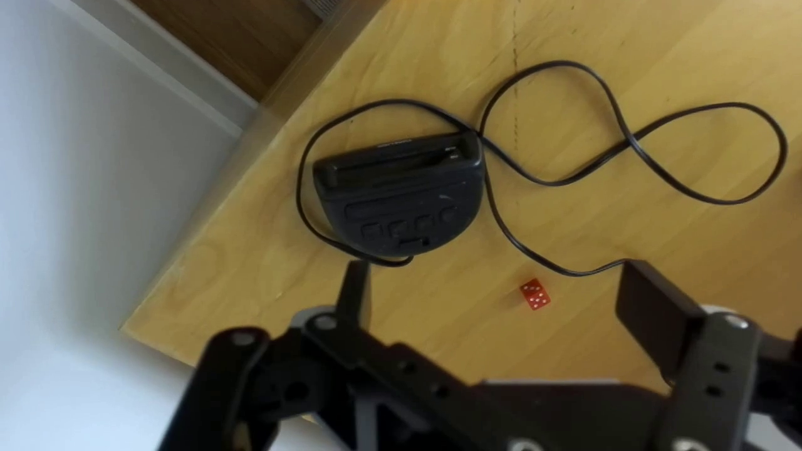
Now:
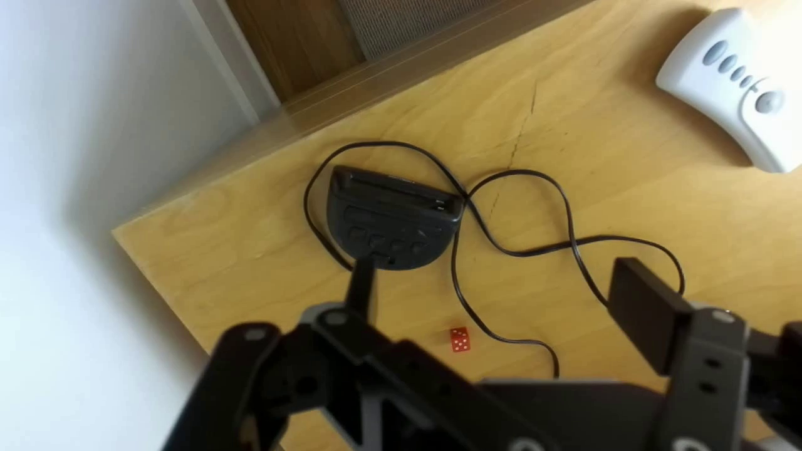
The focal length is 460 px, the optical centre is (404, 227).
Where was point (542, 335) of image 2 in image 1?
[629, 251]
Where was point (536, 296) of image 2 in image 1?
[605, 214]
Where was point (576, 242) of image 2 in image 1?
[634, 136]
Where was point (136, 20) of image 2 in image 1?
[71, 86]
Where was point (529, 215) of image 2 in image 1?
[563, 126]
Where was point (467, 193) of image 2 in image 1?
[477, 130]
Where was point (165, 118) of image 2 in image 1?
[144, 174]
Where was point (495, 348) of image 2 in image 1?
[576, 288]
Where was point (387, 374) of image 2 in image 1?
on the gripper
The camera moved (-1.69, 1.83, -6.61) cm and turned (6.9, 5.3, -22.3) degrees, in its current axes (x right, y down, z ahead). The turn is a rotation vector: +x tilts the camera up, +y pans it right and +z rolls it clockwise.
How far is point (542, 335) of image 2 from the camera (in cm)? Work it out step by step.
Same point in image 1: (629, 251)
Lens distortion: small
Corrected for the turn = (629, 251) rotated by (-6.9, -5.3, 22.3) degrees = (548, 379)
Shift in y = 379 - 335 = 44 px
Pixels from centre = 379 - 227 = 152 px
Depth = (focal length * move down - pixels from centre * move ahead) / shift = (460 * 1.83 - 152 * (-6.61)) / 44 = (841.8 - (-1004.72)) / 44 = 1846.52 / 44 = 42.0 cm
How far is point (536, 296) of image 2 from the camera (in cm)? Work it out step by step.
Same point in image 1: (605, 214)
Lens distortion: small
Corrected for the turn = (605, 214) rotated by (-6.9, -5.3, 22.3) degrees = (539, 335)
Shift in y = 335 - 296 = 39 px
Pixels from centre = 335 - 227 = 108 px
Depth = (focal length * move down - pixels from centre * move ahead) / shift = (460 * 1.83 - 108 * (-6.61)) / 39 = (841.8 - (-713.88)) / 39 = 1555.68 / 39 = 39.9 cm
